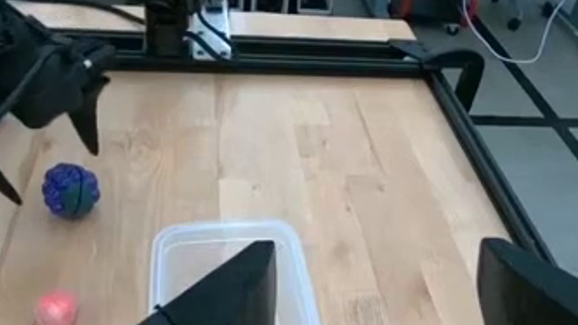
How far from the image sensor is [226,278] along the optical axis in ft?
0.282

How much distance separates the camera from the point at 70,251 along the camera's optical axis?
0.514 meters

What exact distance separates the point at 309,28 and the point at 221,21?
6.04 inches

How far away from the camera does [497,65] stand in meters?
2.671

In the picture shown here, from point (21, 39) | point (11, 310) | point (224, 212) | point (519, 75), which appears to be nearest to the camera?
point (21, 39)

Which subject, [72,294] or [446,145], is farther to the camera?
[446,145]

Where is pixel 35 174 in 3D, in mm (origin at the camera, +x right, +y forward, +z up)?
(-256, 584, -13)

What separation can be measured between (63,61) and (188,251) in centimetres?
18.9

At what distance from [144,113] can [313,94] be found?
0.714ft

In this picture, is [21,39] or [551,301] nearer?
[551,301]

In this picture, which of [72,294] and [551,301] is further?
[72,294]

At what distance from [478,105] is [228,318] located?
8.025ft

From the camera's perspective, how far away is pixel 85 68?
0.448 m

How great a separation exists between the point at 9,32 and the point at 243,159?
0.276m

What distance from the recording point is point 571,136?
88.88 inches

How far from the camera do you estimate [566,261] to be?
1713 millimetres

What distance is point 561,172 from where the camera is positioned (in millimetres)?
2059

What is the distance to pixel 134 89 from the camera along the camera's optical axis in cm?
71.9

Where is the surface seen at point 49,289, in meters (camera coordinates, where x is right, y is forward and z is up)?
(-0.200, 0.482, -0.106)

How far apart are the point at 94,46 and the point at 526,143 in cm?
202.0

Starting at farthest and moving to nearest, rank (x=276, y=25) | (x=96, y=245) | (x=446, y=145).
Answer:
(x=276, y=25) → (x=446, y=145) → (x=96, y=245)

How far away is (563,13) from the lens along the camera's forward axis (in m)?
3.114

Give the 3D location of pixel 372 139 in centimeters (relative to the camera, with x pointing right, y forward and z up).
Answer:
(10.3, 69.0, 2.7)
